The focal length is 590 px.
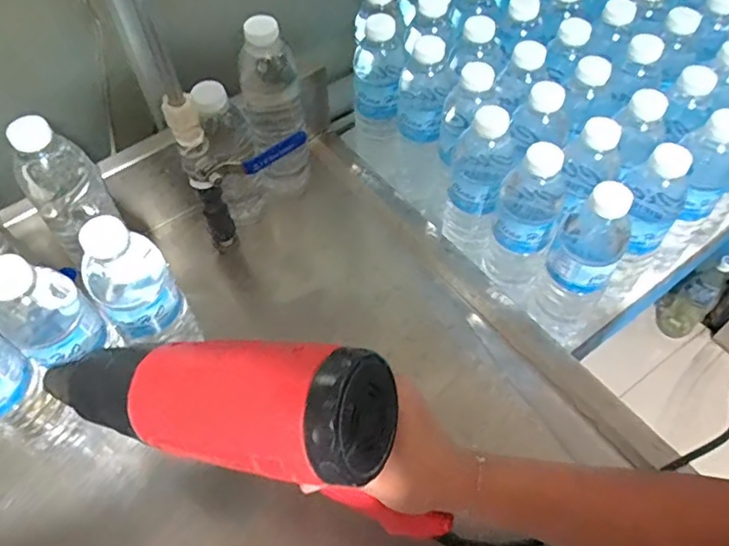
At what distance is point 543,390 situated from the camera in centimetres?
55.4

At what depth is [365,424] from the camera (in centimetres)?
30.5

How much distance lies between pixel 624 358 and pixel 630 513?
4.758 ft

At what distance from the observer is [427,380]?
1.748 feet

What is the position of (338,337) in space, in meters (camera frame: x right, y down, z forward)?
(-0.025, 0.060, 0.549)

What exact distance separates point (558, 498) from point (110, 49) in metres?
0.55

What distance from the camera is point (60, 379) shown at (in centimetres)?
42.6

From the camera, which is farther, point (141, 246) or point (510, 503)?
point (141, 246)

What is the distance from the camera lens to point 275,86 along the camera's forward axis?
583mm

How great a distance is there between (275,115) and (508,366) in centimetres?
34.5

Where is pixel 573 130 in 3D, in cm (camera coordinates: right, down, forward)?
(20.5, -14.1, 58.0)

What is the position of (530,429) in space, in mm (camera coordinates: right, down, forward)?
(148, 140, 525)

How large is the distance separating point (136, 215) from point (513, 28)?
0.47 meters

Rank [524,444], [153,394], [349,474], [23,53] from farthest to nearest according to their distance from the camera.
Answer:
[23,53] → [524,444] → [153,394] → [349,474]

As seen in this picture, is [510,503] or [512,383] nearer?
[510,503]

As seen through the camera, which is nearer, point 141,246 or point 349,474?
point 349,474

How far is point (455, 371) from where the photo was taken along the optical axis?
54.9 cm

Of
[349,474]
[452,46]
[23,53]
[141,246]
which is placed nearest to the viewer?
[349,474]

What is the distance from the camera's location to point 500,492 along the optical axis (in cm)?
38.3

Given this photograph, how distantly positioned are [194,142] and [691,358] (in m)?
1.55

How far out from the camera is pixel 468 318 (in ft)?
1.99

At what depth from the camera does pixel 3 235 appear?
1.822 ft

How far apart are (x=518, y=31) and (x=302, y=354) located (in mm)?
506
